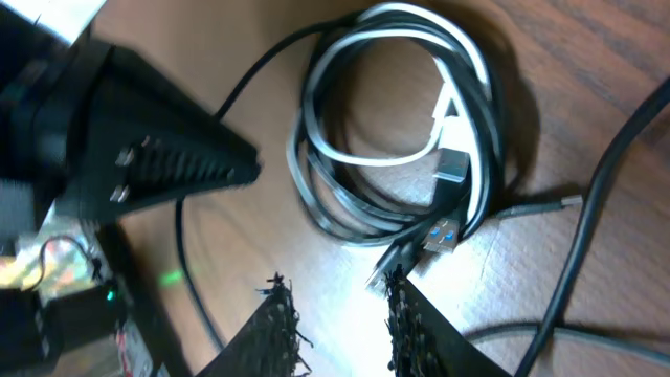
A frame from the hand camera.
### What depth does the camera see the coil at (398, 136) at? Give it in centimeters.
18.1

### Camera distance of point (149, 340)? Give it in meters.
0.368

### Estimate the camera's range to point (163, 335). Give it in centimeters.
38.1

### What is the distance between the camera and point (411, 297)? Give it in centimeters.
7.9

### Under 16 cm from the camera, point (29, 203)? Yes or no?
Yes.

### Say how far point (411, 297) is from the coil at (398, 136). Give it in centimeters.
11.6

